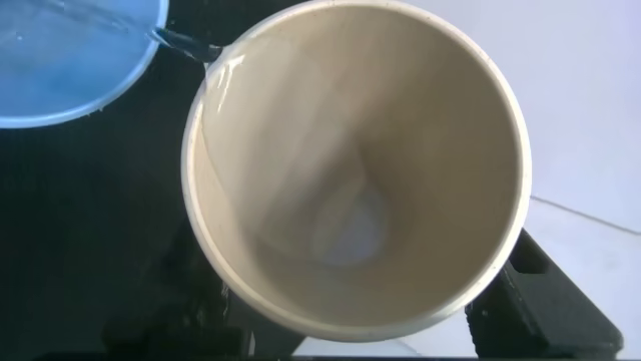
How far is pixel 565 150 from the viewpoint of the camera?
15.31 inches

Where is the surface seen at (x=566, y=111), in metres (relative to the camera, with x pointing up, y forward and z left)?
(0.087, 0.387, -0.299)

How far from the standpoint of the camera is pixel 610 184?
1.249 ft

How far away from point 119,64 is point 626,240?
20.41 inches

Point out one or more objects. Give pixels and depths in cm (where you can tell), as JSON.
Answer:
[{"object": "cream cup", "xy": [350, 171]}, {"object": "light blue cup", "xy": [65, 60], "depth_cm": 11.1}]

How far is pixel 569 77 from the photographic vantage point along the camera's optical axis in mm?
385

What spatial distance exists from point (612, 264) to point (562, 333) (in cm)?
44.1

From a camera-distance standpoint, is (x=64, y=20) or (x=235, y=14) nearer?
(x=64, y=20)

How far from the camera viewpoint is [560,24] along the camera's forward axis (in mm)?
386

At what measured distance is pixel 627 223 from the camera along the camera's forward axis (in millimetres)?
378

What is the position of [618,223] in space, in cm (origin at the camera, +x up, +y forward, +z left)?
(-4.6, 37.9, -35.4)

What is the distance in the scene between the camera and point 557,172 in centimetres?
39.2

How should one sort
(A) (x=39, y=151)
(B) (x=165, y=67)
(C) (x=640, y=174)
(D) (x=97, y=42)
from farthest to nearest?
(C) (x=640, y=174)
(B) (x=165, y=67)
(A) (x=39, y=151)
(D) (x=97, y=42)

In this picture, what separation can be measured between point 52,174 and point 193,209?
0.169 metres

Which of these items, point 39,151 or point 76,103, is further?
point 39,151

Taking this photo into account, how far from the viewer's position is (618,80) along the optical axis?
38.0 cm

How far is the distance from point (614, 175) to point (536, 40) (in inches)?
7.30

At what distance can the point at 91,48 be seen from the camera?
111 mm
